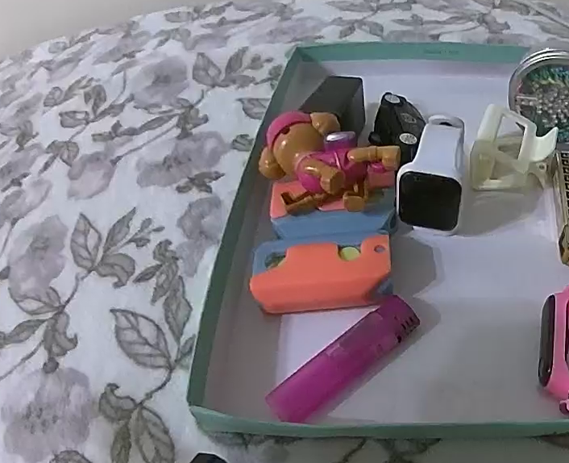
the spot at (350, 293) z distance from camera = 23.0 centimeters
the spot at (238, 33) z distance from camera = 49.3 centimeters
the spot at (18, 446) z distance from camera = 24.0 centimeters
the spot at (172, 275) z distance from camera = 29.0 centimeters
